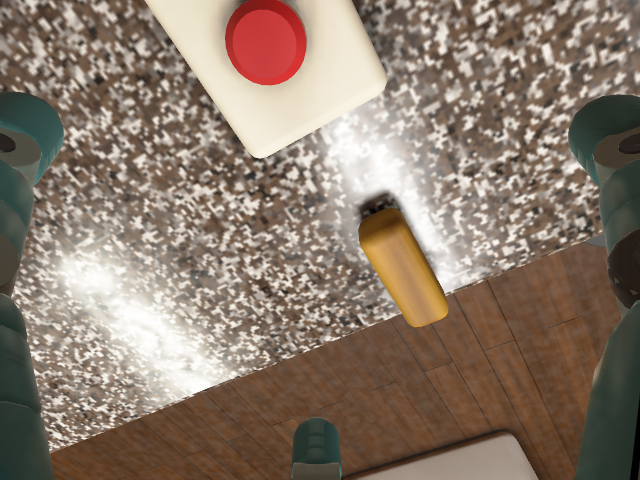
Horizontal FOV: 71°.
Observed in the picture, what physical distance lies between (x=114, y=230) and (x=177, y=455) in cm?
207.5

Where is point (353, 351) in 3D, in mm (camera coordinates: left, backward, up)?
(-127, -1718, -424)

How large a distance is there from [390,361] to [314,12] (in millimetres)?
1635

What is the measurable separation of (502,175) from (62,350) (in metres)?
0.418

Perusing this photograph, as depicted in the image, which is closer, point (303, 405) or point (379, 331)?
point (379, 331)

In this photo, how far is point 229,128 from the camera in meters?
0.310

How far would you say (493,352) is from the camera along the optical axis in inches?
67.19

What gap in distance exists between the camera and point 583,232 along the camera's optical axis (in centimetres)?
34.9

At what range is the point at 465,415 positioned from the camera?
190.5cm

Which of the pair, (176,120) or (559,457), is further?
(559,457)

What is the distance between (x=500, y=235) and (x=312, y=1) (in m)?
0.220

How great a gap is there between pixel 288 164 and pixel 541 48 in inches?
7.00

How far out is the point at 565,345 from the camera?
1680 mm

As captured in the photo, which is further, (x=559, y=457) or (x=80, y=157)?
(x=559, y=457)

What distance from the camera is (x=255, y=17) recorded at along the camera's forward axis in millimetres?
233

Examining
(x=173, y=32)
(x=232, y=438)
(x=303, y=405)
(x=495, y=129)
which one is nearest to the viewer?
(x=173, y=32)

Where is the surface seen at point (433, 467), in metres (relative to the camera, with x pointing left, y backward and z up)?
(-0.491, -1.953, -0.984)

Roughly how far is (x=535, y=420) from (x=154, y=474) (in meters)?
1.775

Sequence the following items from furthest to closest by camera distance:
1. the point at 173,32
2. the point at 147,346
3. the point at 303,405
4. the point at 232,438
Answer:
the point at 232,438, the point at 303,405, the point at 147,346, the point at 173,32

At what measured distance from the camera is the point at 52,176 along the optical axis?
332 millimetres

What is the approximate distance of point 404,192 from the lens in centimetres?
33.4

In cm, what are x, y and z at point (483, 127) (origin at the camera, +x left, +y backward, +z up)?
(-11.1, -30.7, 7.6)

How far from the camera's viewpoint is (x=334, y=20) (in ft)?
0.808
